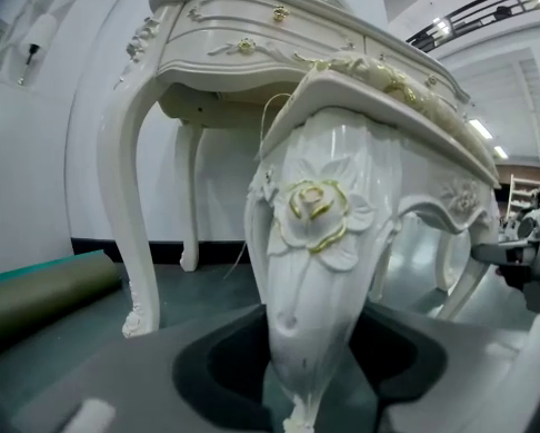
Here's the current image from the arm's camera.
Input: Is pixel <238, 186> at a shallower depth than pixel <236, 74>? Return a boolean.
Output: false
Input: Is pixel <242, 233> at a shallower depth than pixel <178, 141>? Return a boolean.
Output: false
Input: Now find how far pixel <228, 157> is from pixel <242, 233>. Give it in centimeters. Digits only.
Output: 30.9
Input: From pixel <249, 266>, how far is pixel <230, 200> in centimeters? Digits only.
Output: 28.0
Input: Depth to pixel <230, 200>, please. Give it in centimeters. Digits only.
Output: 67.8
